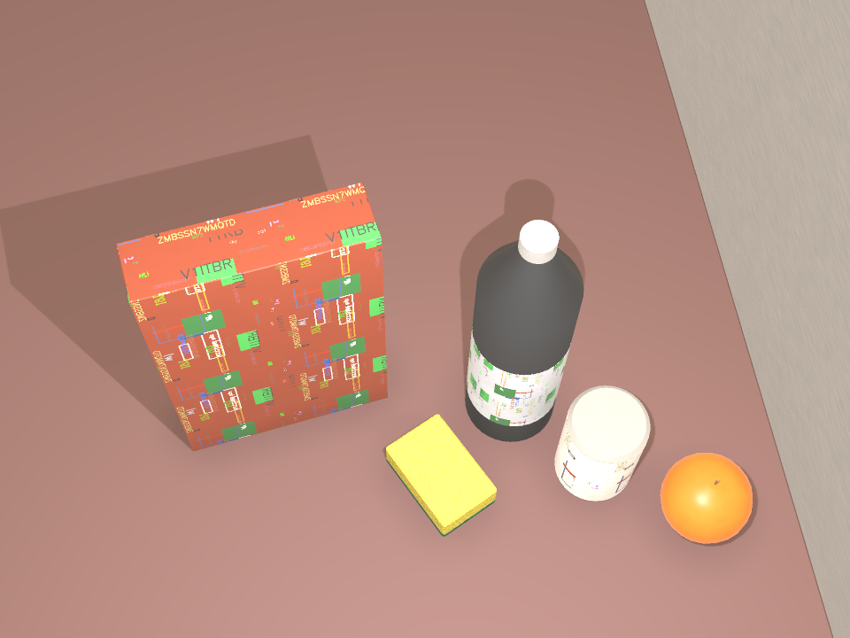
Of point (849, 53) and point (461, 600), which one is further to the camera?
point (849, 53)

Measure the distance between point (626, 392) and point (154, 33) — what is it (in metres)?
0.711

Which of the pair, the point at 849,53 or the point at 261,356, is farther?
the point at 849,53

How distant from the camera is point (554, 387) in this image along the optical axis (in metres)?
1.101

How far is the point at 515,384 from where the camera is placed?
3.472 feet

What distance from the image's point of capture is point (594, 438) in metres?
1.063

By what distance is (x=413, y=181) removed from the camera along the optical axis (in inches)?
51.84

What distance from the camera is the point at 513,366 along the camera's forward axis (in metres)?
1.029

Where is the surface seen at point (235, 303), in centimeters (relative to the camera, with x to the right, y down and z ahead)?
(-14.8, -1.2, 94.8)

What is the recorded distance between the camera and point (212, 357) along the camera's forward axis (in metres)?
1.014

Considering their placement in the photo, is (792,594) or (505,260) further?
(792,594)

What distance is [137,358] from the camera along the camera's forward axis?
3.986 ft

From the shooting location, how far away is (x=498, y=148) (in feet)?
4.389

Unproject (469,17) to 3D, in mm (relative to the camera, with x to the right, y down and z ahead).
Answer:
(53, -354, 1424)

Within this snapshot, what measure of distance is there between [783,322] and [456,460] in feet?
2.627

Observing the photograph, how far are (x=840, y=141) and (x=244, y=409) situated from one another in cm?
82.9

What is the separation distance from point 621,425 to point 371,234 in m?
0.301
